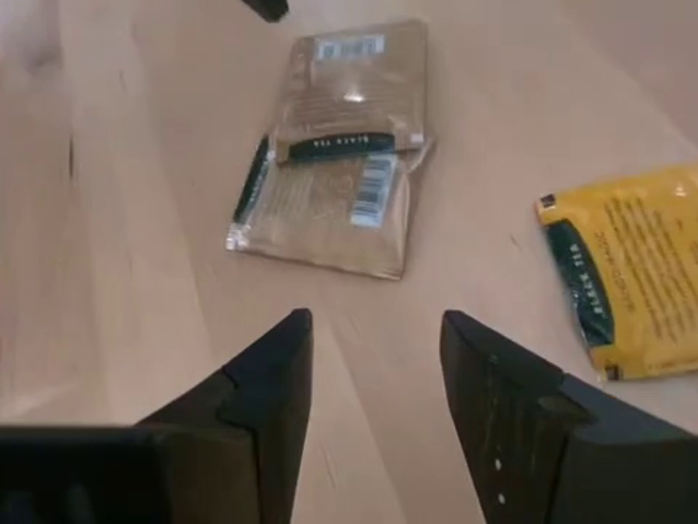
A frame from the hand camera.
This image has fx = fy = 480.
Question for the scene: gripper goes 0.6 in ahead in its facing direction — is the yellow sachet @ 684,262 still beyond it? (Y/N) Y.
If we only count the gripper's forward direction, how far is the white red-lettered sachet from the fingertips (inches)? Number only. White red-lettered sachet not found.
